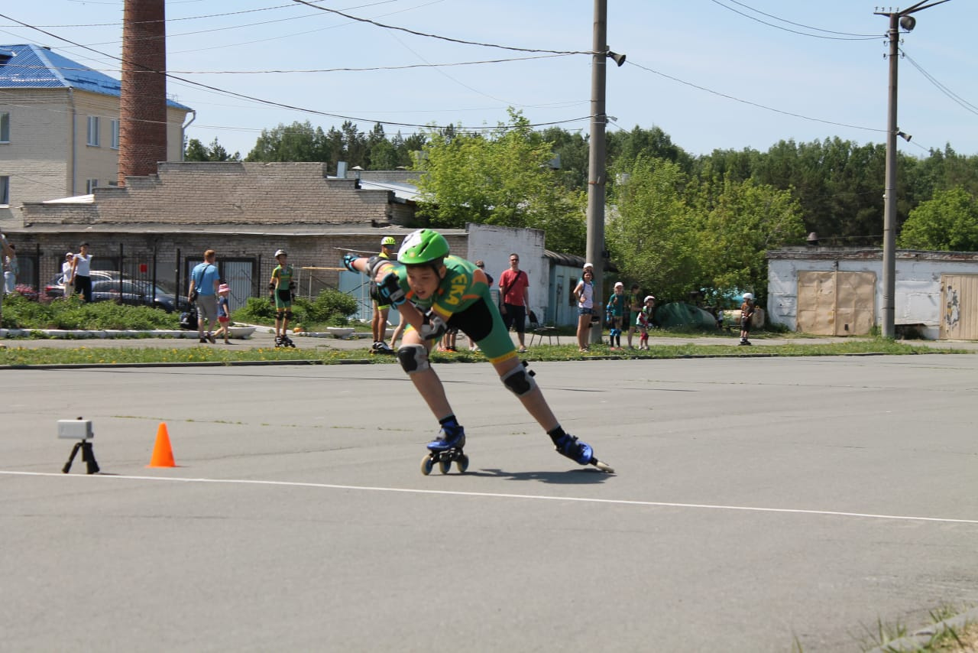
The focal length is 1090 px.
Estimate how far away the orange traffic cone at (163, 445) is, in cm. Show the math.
Edges: (162, 422), (162, 467)
Physical size ≈ 31.3 cm
Size in pixels = 467 - 422 = 45 px
Depth = focal length · physical size / size in pixels = 1090 · 31.3 / 45 = 758.2 cm
